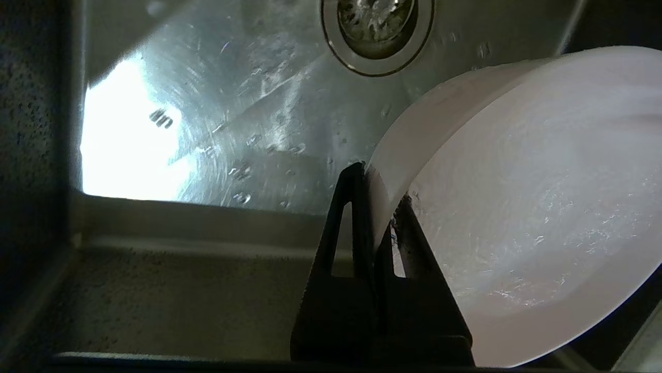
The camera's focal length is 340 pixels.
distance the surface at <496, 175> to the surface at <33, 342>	11.6 inches
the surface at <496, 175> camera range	6.1 inches
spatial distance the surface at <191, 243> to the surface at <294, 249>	4.3 inches
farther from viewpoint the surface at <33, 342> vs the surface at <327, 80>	the surface at <327, 80>
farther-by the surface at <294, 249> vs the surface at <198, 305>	3.9 inches
